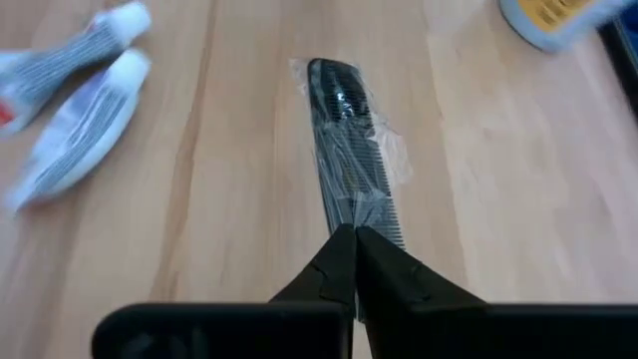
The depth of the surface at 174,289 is 6.2in.
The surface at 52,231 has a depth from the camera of 5.9in.
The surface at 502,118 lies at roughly 11.6in from the camera.
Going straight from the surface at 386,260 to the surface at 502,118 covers 10.9in.
